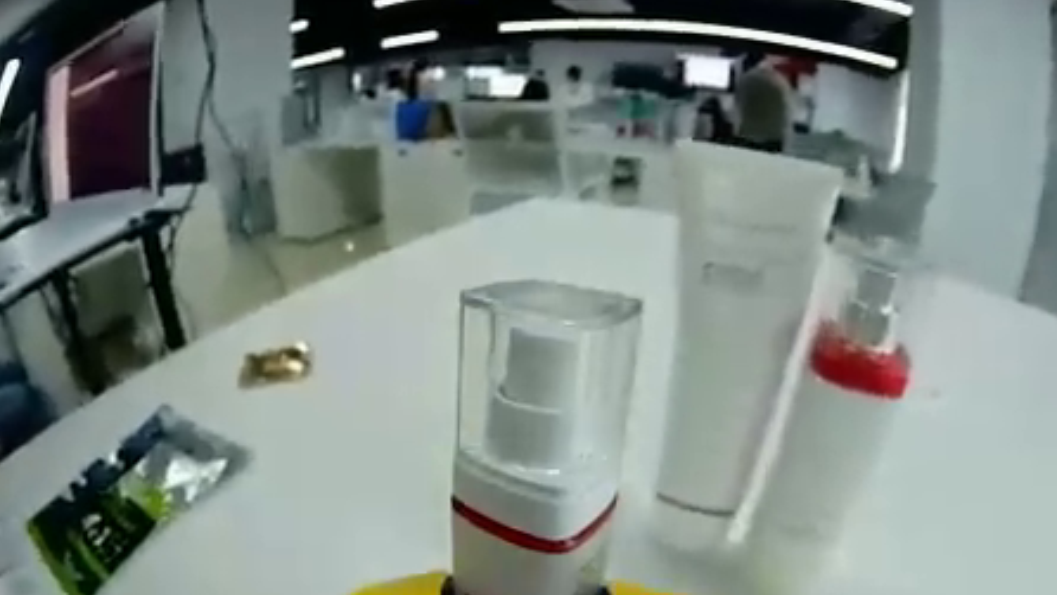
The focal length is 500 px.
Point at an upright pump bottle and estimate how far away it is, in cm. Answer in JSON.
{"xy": [543, 506], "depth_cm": 8.2}
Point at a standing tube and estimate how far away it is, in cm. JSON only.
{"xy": [740, 347], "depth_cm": 17.4}
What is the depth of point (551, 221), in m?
0.86
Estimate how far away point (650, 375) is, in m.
0.39
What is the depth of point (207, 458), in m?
0.27
